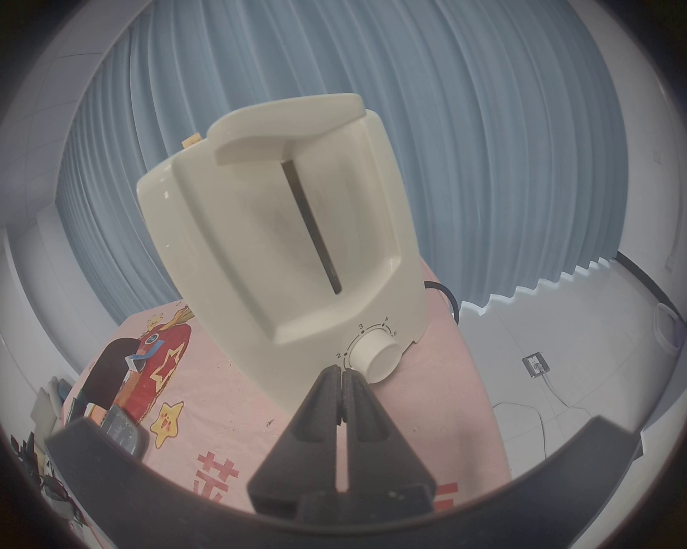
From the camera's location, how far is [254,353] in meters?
0.07

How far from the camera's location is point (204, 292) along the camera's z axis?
0.06 metres

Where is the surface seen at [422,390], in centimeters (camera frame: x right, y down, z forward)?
(5.2, 7.8, 10.5)

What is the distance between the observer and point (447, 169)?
0.65 metres

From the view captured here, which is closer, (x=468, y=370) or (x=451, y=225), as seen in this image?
(x=468, y=370)

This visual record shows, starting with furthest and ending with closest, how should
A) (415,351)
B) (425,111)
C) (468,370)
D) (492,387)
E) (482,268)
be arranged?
(482,268) → (492,387) → (425,111) → (415,351) → (468,370)

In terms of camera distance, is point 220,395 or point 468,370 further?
point 220,395

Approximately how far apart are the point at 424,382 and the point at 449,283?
987mm

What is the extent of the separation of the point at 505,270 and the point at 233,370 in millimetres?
1256

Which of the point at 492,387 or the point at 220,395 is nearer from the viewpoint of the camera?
the point at 220,395

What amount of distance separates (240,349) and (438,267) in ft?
3.29

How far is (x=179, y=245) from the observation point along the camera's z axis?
2.16 inches

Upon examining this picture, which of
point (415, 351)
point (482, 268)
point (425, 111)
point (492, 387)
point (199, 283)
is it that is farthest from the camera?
point (482, 268)

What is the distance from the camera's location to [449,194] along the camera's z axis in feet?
2.33

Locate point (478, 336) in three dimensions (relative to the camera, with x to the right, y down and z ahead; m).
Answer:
(0.736, 0.345, 0.843)

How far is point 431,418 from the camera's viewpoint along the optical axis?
0.288 ft

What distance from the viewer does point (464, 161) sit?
628 millimetres

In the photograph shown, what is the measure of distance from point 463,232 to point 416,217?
0.26 metres

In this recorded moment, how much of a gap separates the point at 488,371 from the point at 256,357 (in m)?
1.05

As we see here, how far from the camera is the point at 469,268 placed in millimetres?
896

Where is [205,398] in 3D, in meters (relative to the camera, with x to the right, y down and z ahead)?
(-0.140, 0.128, 0.138)

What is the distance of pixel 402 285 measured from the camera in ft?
0.38

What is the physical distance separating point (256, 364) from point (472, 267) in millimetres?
1109
